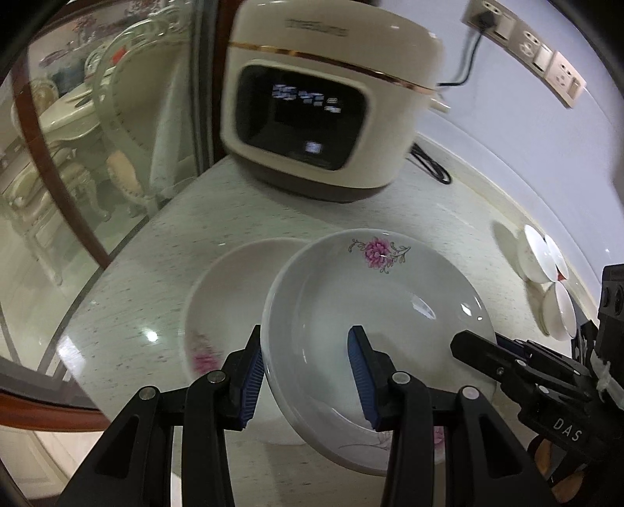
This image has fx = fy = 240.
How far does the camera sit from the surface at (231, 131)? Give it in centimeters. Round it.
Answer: 20 cm
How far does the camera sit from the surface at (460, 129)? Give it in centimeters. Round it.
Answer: 34 cm
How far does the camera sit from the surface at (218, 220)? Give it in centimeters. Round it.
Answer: 23 cm
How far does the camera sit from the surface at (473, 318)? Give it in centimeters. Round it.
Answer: 14 cm
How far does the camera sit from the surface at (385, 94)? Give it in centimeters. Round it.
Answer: 14 cm
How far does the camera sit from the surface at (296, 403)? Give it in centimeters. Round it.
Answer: 9 cm
